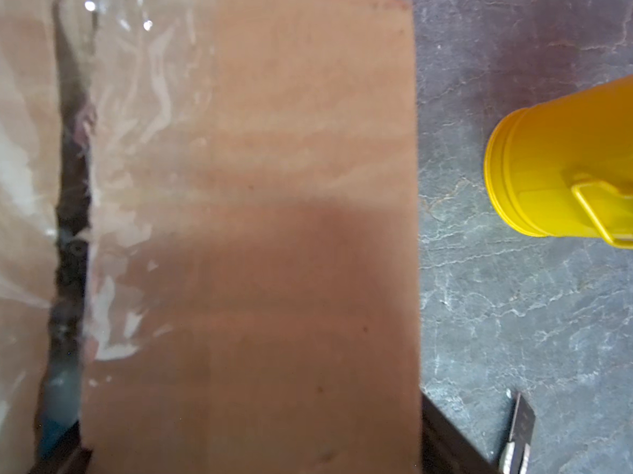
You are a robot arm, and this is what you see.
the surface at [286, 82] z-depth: 7.1 centimeters
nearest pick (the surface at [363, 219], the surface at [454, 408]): the surface at [363, 219]
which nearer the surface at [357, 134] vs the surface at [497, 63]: the surface at [357, 134]
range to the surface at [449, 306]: 28.2 centimeters
